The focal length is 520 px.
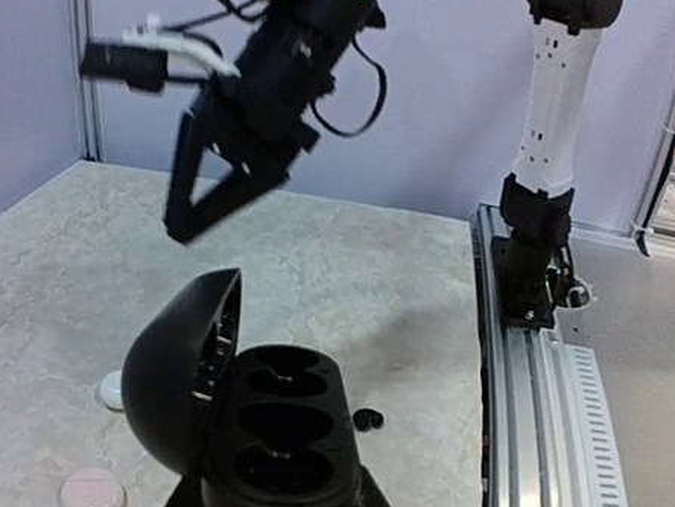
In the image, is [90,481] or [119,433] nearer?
[90,481]

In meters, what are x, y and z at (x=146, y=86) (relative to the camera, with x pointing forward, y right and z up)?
(0.279, -0.111, 0.099)

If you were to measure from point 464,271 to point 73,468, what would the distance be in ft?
1.71

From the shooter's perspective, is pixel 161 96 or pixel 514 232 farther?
pixel 161 96

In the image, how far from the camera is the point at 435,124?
79.3 cm

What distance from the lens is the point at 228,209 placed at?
30.1 cm

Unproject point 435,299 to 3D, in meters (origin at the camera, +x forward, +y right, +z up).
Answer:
(0.624, 0.120, -0.056)

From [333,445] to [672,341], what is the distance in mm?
679

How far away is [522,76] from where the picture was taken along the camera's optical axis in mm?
729

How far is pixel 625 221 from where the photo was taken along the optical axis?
80.8 centimetres

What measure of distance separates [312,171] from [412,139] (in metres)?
0.18

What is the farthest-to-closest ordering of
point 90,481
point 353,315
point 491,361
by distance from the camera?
point 353,315
point 491,361
point 90,481

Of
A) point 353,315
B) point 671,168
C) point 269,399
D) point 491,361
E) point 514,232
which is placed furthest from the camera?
point 671,168

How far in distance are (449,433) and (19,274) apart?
1.741 ft

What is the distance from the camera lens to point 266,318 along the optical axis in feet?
1.84

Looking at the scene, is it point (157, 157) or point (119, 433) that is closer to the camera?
point (119, 433)

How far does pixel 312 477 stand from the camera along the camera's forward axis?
0.08 metres

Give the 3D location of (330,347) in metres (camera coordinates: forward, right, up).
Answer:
(0.533, -0.006, -0.098)

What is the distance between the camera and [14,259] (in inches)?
23.18

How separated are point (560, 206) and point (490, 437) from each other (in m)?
0.27

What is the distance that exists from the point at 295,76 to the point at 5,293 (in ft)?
1.54

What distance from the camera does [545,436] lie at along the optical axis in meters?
0.45

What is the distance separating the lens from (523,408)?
48.1cm
